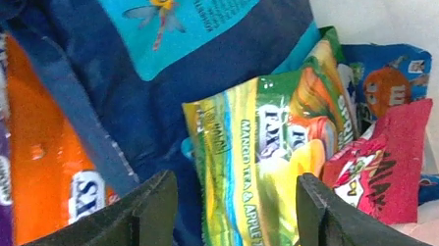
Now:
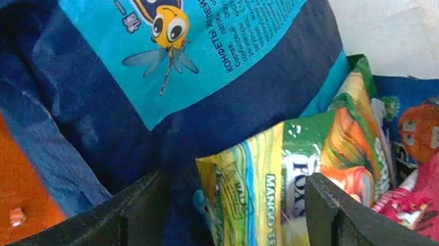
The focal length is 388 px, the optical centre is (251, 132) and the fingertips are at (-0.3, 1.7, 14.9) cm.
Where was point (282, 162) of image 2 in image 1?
[256, 111]
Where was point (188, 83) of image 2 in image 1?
[176, 41]
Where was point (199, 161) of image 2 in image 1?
[185, 105]
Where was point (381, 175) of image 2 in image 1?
[344, 128]
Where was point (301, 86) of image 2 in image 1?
[273, 48]
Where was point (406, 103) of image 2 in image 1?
[369, 67]
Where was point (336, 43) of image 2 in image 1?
[306, 14]
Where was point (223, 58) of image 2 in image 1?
[204, 20]
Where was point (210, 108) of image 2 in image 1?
[194, 61]
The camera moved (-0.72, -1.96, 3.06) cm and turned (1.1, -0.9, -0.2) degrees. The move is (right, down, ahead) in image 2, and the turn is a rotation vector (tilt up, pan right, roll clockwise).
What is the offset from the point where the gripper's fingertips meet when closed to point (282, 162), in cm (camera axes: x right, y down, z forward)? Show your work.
Same point in image 1: (256, 111)
Lens distortion: small
Without the rotation = (256, 111) rotated by (-1.1, 0.9, 0.2) degrees = (262, 118)
Parallax in y = 118 - 162 = -44 px
Pixels from centre = 118 - 132 = -14 px
Depth = (focal length · move down - pixels from centre · move ahead) / parallax = (388 · (-1.96) - (-14) · 3.06) / (-44) = (-760.48 - (-42.84)) / (-44) = -717.64 / (-44) = 16.3 cm
Right of the camera = (x - centre x) · depth / focal length = (282 - 251) · 16.3 / 388 = 1.3 cm
Down from the camera = (y - centre y) · depth / focal length = (162 - 132) · 16.3 / 388 = 1.3 cm
Offset = (right, down, depth) - fingertips = (1.3, 1.3, 16.3) - (-0.3, 1.7, 14.9) = (1.6, -0.4, 1.4) cm
Between the fingers? maybe
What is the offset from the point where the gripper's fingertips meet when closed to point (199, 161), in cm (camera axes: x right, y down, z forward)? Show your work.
Same point in image 1: (185, 105)
Lens distortion: small
Without the rotation = (185, 105) rotated by (-1.1, 0.9, 0.2) degrees = (191, 112)
Parallax in y = 112 - 161 = -49 px
Pixels from centre = 112 - 132 = -20 px
Depth = (focal length · move down - pixels from centre · move ahead) / parallax = (388 · (-1.96) - (-20) · 3.06) / (-49) = (-760.48 - (-61.2)) / (-49) = -699.28 / (-49) = 14.3 cm
Right of the camera = (x - centre x) · depth / focal length = (199 - 251) · 14.3 / 388 = -1.9 cm
Down from the camera = (y - centre y) · depth / focal length = (161 - 132) · 14.3 / 388 = 1.1 cm
Offset = (right, down, depth) - fingertips = (-1.9, 1.1, 14.3) - (-0.3, 1.7, 14.9) = (-1.6, -0.6, -0.6) cm
Between the fingers? yes
